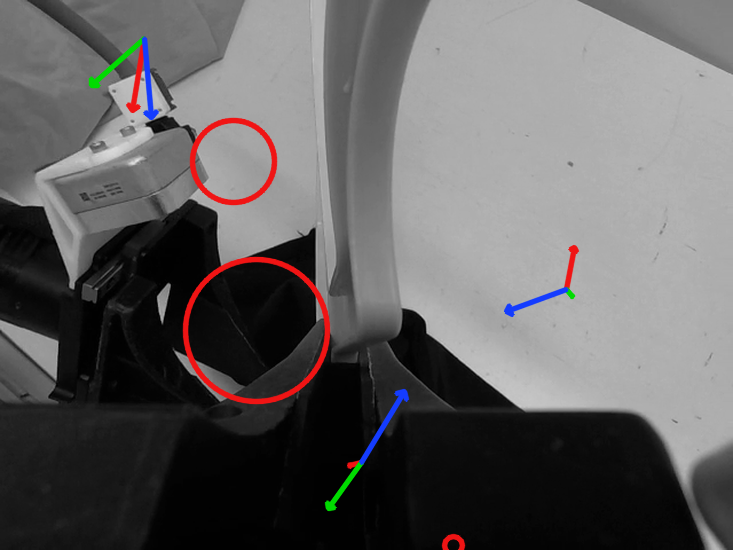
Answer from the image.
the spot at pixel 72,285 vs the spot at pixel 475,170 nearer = spot at pixel 72,285
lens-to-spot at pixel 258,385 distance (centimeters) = 9.2
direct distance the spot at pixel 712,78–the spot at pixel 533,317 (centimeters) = 36.9
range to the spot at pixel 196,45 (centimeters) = 50.8
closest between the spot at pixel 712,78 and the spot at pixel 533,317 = spot at pixel 533,317
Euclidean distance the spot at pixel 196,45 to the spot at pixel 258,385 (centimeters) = 53.7
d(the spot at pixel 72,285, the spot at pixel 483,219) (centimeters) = 36.7
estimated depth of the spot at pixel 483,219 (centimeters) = 45.5
